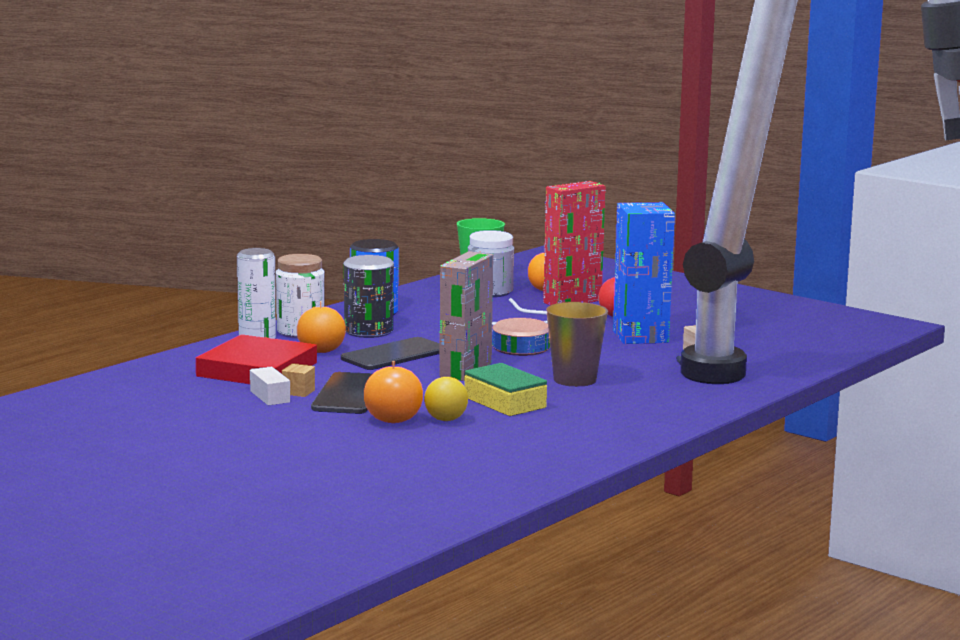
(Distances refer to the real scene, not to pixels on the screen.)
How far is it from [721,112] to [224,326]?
170.7 cm

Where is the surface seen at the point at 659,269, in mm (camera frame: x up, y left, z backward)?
(74, -262, -2716)

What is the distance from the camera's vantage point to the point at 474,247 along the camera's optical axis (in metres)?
2.975

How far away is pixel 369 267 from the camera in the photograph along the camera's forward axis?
2.721 meters

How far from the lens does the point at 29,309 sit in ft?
19.957

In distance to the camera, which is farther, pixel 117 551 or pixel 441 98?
pixel 441 98

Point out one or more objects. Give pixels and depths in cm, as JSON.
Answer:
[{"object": "box", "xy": [251, 357], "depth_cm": 255.2}, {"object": "ball", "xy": [446, 399], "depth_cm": 235.8}]

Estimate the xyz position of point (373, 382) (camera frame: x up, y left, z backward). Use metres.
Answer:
(-0.079, 0.135, -2.356)

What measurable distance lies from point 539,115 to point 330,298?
960 mm

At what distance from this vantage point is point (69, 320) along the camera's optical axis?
5963mm

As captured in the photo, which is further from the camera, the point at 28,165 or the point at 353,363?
the point at 28,165

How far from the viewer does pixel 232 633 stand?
1.777 meters

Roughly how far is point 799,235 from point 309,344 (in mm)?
2495

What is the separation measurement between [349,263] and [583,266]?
0.408 metres

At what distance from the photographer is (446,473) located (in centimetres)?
220.6

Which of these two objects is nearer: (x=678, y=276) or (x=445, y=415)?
(x=445, y=415)

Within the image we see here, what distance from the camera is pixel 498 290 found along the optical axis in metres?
2.978

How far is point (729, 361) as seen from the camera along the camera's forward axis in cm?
255.0
